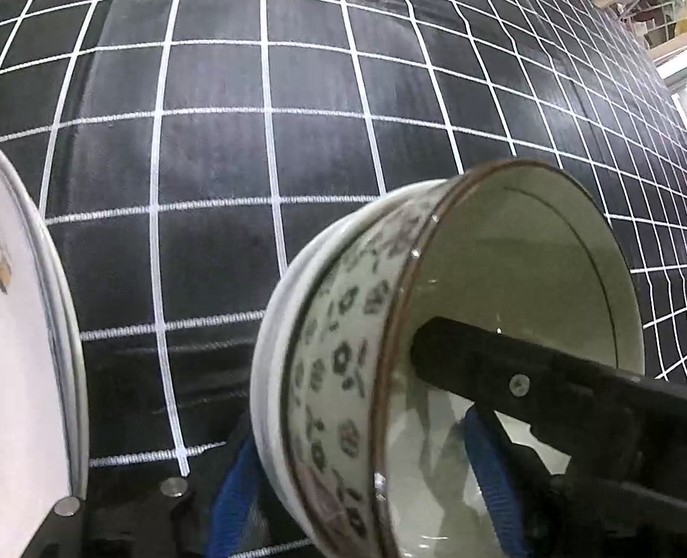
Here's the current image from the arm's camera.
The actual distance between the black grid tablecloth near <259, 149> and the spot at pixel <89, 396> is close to 4.8in.
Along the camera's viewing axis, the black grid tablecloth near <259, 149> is 6.3in out.
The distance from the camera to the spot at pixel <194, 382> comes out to 5.2in.
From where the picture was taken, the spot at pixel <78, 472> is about 3.1in away.
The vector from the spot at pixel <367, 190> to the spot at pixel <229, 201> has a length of 2.4in.
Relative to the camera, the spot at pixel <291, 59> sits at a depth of 7.0in.
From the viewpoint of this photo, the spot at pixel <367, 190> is 6.9in away.
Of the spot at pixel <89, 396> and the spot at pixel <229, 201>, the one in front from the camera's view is the spot at pixel <89, 396>.
